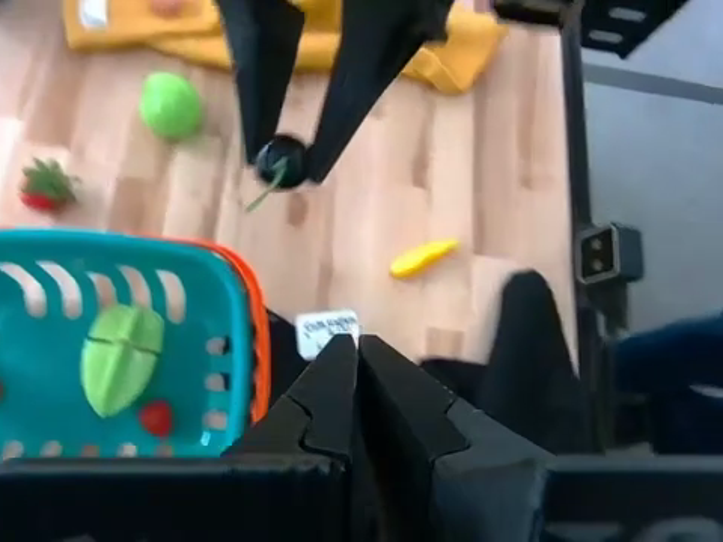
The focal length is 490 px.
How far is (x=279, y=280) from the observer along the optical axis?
0.400 metres

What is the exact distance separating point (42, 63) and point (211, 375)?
0.313 meters

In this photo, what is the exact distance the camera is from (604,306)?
0.428 meters

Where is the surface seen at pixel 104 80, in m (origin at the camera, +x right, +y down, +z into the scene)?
(-0.227, -0.169, 0.412)

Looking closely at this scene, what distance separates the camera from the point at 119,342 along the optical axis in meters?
0.318

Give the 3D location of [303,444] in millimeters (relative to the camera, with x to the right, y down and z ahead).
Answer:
(-7, 22, 60)

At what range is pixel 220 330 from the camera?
1.196ft

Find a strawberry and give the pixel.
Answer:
(47,185)

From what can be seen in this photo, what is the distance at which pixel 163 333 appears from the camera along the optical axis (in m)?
0.343

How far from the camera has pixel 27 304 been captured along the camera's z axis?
35.0 cm

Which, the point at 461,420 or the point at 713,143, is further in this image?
the point at 713,143

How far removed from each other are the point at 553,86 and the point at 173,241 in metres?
0.415

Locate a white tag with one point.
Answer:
(327, 327)

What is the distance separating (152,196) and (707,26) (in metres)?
2.170

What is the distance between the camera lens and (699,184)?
5.425ft

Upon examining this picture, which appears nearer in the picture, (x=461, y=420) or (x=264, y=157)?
(x=461, y=420)

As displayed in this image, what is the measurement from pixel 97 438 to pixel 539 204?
0.425 m

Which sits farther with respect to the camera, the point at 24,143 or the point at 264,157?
the point at 24,143

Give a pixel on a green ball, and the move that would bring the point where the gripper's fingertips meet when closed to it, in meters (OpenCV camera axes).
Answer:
(173, 106), offset (-0.152, -0.153, 0.272)

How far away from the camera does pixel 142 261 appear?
30.3 centimetres
